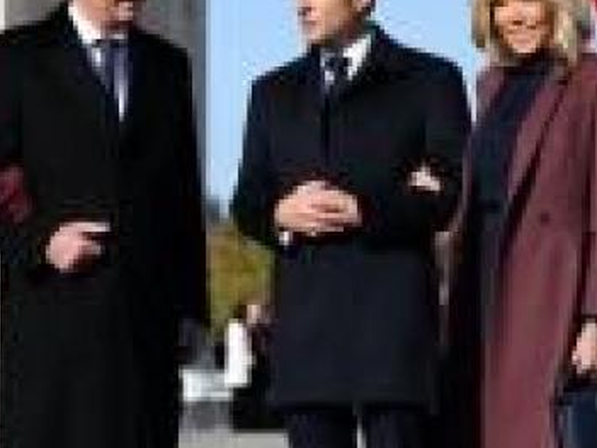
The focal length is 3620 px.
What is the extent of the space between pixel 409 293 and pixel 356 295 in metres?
0.13

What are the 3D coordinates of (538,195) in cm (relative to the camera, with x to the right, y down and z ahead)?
(60, -7, 907)

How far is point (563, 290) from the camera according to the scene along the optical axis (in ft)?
29.5

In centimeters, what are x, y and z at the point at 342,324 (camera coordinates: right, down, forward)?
(11, 25, 920)

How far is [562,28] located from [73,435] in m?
1.59

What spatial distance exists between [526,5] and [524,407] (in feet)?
3.30

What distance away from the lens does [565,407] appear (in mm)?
8909

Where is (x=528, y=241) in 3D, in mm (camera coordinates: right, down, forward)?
(573, 42, 9055)

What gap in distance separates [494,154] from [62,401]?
1.27 metres

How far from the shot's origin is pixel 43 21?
29.7 ft

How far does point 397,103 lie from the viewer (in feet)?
30.4

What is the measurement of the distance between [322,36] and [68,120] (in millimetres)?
739

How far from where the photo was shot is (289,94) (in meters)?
9.39

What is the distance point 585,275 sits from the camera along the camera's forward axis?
9026 mm

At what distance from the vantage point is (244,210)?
9405 mm

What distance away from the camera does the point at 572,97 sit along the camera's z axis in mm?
9095

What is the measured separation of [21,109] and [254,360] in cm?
3006

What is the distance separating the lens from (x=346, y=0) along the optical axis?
921 cm
